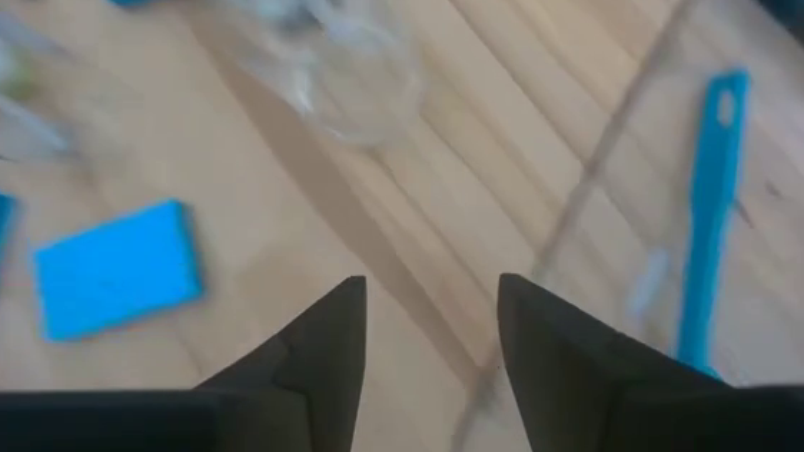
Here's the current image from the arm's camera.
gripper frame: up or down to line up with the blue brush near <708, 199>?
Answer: down
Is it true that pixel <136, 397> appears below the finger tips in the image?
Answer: yes
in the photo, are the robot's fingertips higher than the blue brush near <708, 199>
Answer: no
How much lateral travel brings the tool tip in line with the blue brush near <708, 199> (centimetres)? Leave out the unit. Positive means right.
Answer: +15.4
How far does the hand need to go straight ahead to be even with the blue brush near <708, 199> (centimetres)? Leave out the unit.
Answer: 13.1
